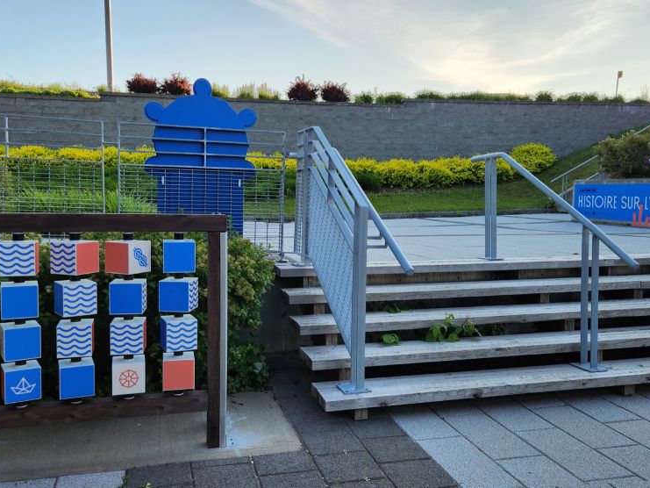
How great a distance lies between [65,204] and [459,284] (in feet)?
12.4

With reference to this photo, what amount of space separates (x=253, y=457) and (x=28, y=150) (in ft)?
32.5

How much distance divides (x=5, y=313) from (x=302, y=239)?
8.28ft

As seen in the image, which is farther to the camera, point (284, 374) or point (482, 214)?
point (482, 214)

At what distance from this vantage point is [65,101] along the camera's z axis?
1640 centimetres

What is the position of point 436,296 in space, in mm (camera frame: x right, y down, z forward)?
(892, 417, 4581)

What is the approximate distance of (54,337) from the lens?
347 centimetres

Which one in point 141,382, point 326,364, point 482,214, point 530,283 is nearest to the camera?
point 141,382

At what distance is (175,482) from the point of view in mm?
2797

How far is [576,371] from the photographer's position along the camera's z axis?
13.4 feet

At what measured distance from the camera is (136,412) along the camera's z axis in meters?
3.11

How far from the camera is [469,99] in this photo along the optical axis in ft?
62.5

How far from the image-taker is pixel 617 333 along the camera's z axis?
456 cm

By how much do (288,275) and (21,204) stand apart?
9.08ft

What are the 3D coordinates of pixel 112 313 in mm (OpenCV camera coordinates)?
(-1148, 377, 3115)

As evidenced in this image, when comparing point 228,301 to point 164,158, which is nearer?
point 228,301

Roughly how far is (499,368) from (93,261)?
3.04m

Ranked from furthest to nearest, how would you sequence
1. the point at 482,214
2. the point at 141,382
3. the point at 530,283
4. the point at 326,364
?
the point at 482,214 > the point at 530,283 > the point at 326,364 > the point at 141,382

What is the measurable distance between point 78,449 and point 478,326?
3.01 meters

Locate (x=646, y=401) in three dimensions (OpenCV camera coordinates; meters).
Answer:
(2.23, 1.09, 3.96)

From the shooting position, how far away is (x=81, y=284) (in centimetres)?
308

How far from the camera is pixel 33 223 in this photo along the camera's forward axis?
2.88 metres

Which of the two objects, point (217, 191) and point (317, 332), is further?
point (217, 191)
